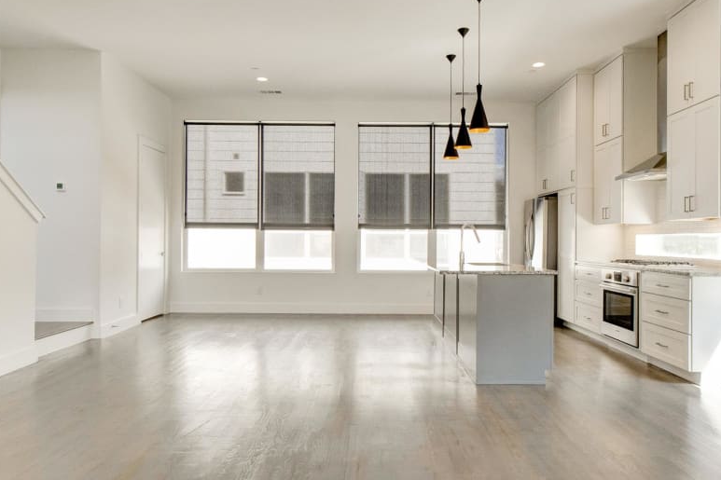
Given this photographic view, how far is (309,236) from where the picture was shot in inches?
300

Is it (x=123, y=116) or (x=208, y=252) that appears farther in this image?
(x=208, y=252)

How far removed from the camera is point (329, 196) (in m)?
7.58

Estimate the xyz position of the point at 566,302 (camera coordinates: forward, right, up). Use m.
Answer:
(6.30, 2.70, -0.82)

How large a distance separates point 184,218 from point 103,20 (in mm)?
3295

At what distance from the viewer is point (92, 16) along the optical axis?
4821mm

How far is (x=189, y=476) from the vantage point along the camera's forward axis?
7.73 feet

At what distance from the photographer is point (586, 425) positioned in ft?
9.72

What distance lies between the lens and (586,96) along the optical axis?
6.00 metres

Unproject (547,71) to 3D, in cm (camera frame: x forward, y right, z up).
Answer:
(604, 234, 211)

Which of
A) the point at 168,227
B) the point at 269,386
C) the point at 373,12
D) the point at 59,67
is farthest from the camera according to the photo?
the point at 168,227

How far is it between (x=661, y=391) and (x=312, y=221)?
16.9 feet

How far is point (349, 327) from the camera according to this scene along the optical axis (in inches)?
249

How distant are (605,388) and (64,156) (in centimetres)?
602

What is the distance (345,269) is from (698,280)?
474 cm

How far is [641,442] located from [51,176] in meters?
6.22

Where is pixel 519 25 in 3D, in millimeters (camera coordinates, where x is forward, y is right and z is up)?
(4754, 1570, 2105)

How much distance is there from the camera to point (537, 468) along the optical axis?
94.4 inches

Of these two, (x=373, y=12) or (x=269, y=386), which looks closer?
(x=269, y=386)

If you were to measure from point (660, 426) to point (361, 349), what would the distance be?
282 cm

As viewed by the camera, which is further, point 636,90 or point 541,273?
point 636,90

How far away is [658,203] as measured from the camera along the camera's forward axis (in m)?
5.35

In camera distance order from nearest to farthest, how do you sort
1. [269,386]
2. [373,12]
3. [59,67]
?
[269,386] → [373,12] → [59,67]
